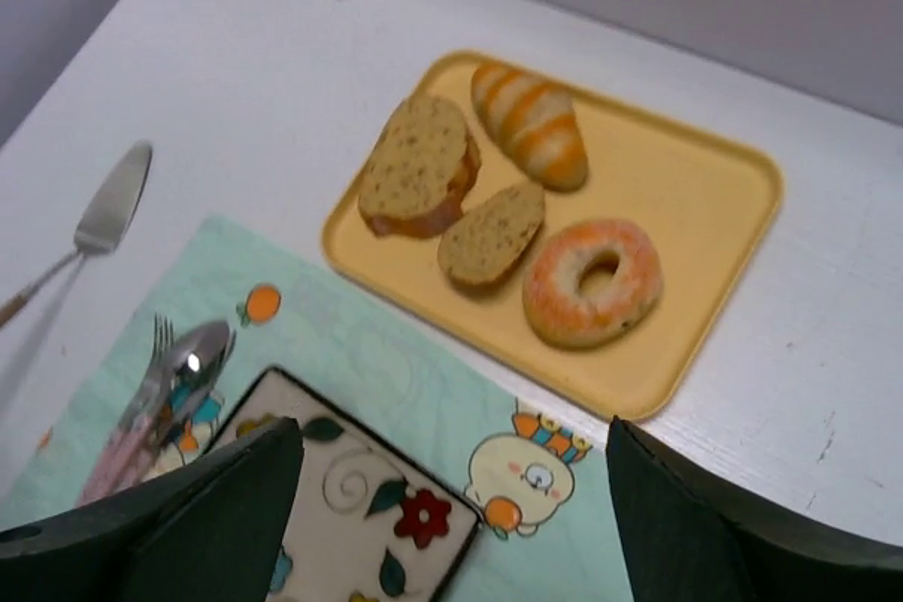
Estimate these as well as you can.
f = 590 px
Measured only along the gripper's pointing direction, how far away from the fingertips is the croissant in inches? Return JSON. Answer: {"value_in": 13.5}
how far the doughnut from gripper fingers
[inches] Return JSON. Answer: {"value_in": 9.9}
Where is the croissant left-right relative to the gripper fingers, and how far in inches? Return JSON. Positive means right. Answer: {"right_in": 1.6}
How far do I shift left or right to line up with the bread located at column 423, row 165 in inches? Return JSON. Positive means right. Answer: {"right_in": -1.5}
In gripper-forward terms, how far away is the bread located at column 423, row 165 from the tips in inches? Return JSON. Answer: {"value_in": 13.0}
